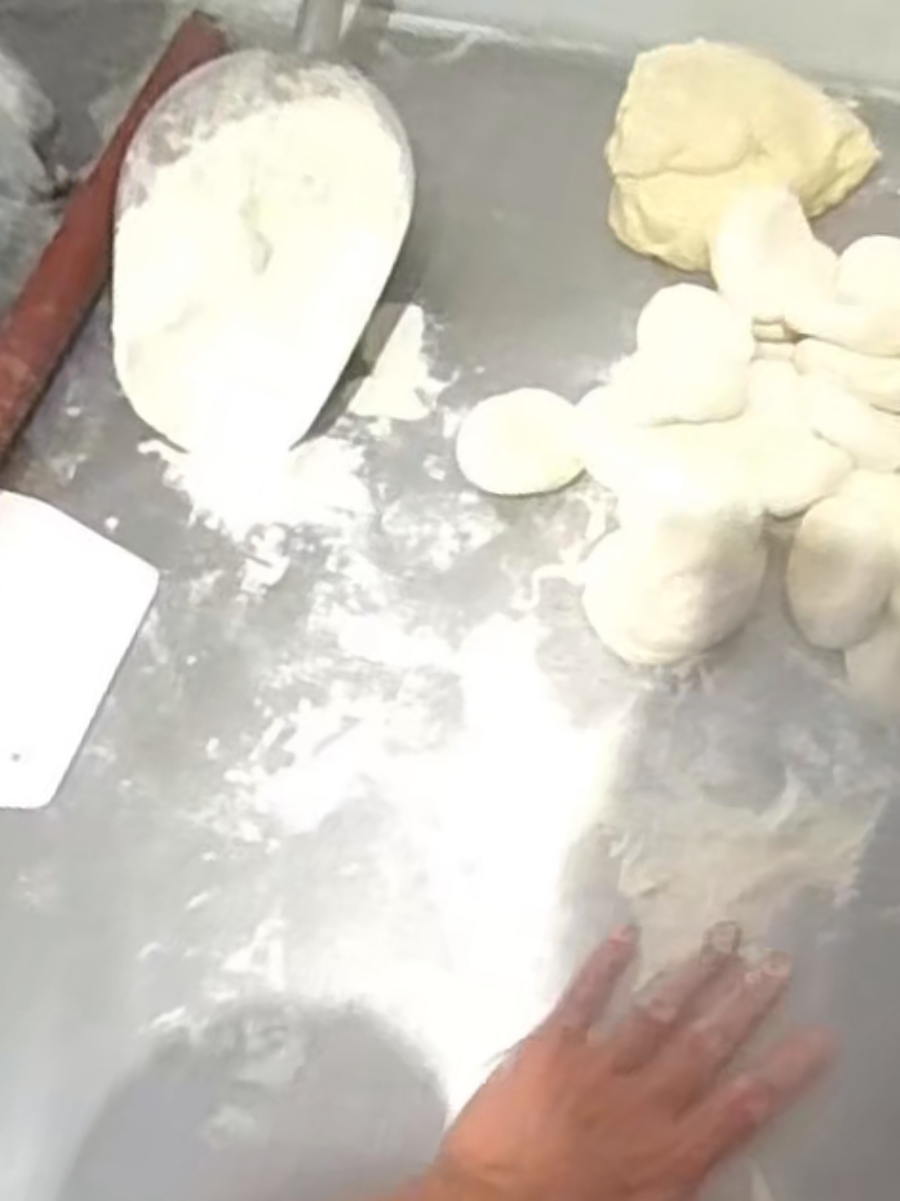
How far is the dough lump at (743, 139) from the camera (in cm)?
59.4
